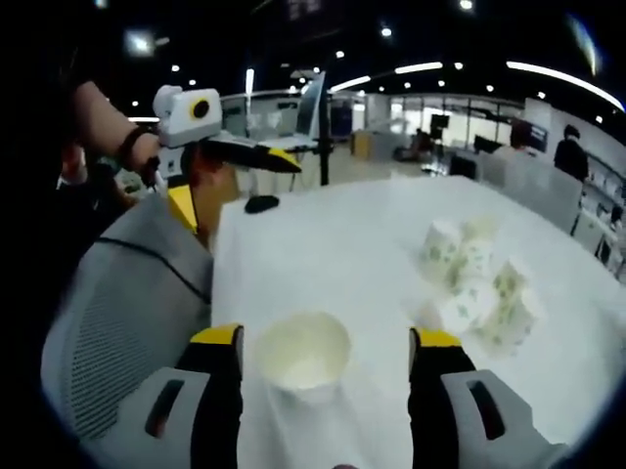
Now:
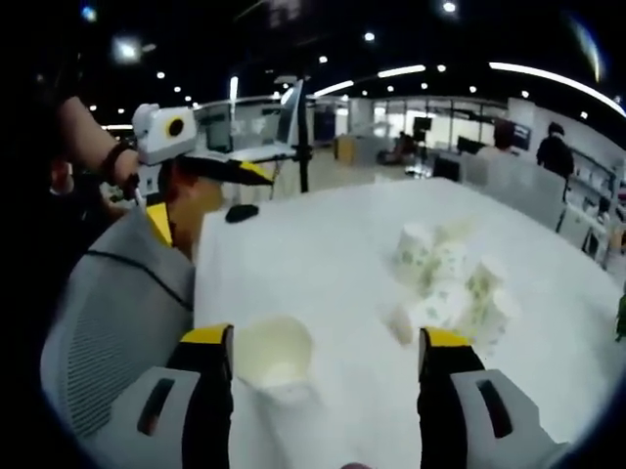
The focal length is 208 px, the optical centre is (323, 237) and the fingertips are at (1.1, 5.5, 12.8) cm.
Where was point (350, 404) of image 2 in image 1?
[375, 402]
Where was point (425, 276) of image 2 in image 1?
[452, 273]
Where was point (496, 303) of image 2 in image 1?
[524, 303]
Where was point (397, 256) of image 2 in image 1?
[425, 252]
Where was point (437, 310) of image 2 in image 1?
[468, 308]
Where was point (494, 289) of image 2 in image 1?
[521, 289]
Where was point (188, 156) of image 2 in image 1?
[212, 140]
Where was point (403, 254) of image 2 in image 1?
[431, 250]
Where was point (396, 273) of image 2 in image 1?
[423, 269]
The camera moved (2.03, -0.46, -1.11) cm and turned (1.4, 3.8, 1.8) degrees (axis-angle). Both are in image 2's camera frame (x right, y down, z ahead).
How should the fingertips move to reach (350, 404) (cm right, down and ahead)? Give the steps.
Same point in image 1: (375, 402)
Lens distortion: too large to triangulate
Depth ~ 15.7 cm
Right of the camera ~ 2.7 cm
Down from the camera ~ 16.6 cm
From the fingertips = (right, down, depth) - fingertips = (2.7, 16.6, 15.7) - (1.1, 5.5, 12.8) = (1.6, 11.1, 2.9) cm
Between the fingers? no
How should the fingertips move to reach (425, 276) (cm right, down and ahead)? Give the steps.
Same point in image 1: (452, 273)
Lens distortion: too large to triangulate
Depth ~ 30.0 cm
Right of the camera ~ 16.4 cm
Down from the camera ~ 6.1 cm
From the fingertips = (right, down, depth) - fingertips = (16.4, 6.1, 30.0) - (1.1, 5.5, 12.8) = (15.3, 0.6, 17.2) cm
Between the fingers? no
